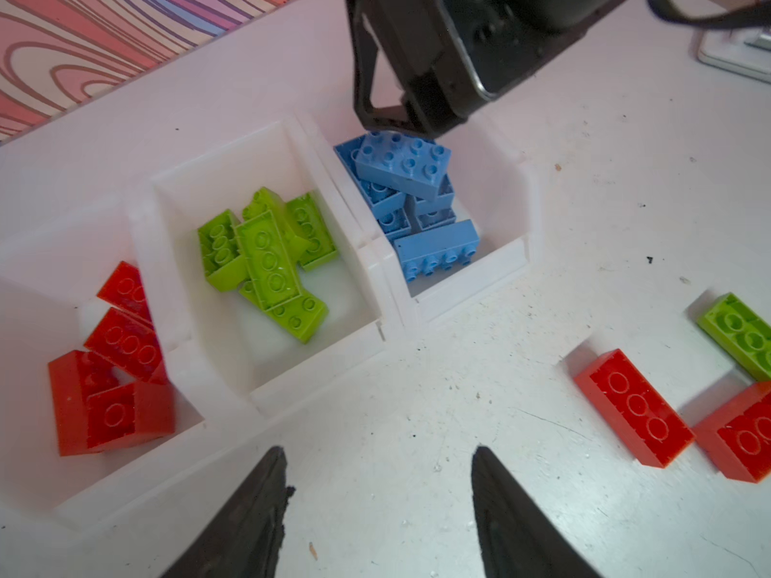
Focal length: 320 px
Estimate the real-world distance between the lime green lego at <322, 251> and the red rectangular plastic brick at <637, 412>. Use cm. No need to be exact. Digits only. 25
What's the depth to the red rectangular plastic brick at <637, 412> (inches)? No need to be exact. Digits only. 8
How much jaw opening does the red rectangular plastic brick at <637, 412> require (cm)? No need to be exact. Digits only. 4
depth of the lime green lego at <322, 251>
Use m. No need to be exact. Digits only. 0.28
